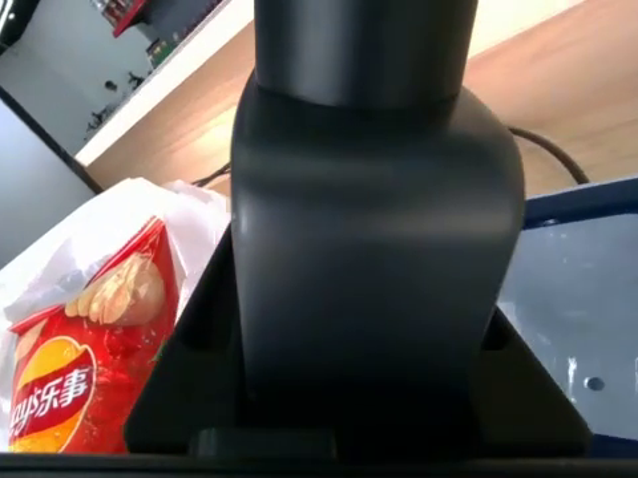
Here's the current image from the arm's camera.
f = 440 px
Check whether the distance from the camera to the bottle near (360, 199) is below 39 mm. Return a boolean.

false

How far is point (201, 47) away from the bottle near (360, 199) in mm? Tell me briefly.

Roughly 313 mm.

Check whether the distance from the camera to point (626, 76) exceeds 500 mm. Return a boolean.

false

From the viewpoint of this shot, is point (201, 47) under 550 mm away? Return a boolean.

true

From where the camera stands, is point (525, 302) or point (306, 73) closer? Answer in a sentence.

That's point (306, 73).

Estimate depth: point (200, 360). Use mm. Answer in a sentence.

The camera is 78 mm from point (200, 360).

